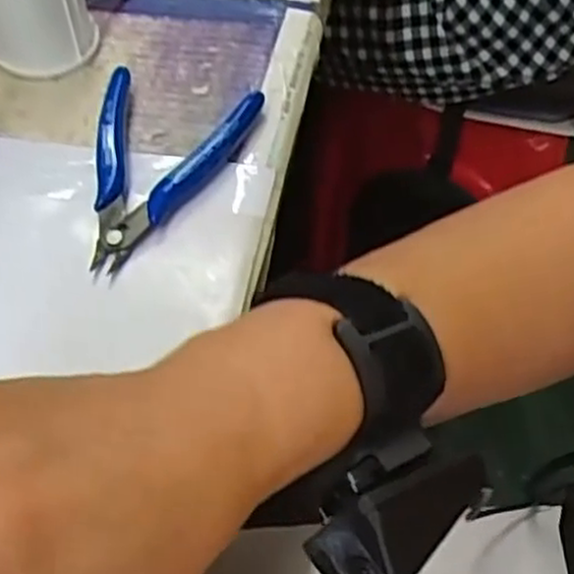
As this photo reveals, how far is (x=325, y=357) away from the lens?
219 mm

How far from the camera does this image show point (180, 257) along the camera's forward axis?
0.342 meters

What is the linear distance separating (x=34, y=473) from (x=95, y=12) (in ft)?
1.143

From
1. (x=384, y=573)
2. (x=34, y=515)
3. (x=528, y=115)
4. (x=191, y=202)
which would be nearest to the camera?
(x=34, y=515)

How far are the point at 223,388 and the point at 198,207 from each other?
0.166m

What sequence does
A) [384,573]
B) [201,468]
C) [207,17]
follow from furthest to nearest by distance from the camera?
1. [207,17]
2. [384,573]
3. [201,468]

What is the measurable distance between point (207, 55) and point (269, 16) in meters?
0.044

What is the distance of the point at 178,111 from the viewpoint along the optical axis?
0.406 meters

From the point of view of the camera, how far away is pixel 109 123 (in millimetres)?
381

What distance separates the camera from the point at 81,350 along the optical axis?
340 mm

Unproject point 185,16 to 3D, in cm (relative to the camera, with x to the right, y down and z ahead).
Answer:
(-5.7, -14.8, 45.2)

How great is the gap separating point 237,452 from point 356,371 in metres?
0.046

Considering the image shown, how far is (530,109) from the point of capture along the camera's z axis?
0.780 m

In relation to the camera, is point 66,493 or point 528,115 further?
point 528,115

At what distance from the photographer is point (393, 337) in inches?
9.11

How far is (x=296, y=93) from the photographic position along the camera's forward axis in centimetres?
41.5

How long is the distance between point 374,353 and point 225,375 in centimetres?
4.6

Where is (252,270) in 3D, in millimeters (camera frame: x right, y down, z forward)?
(-16, -6, 348)

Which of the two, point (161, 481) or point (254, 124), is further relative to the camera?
point (254, 124)

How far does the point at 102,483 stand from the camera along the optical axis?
6.72 inches

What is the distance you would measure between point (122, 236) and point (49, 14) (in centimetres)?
13.5

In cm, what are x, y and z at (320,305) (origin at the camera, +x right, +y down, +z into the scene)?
(1.0, 0.6, 23.3)
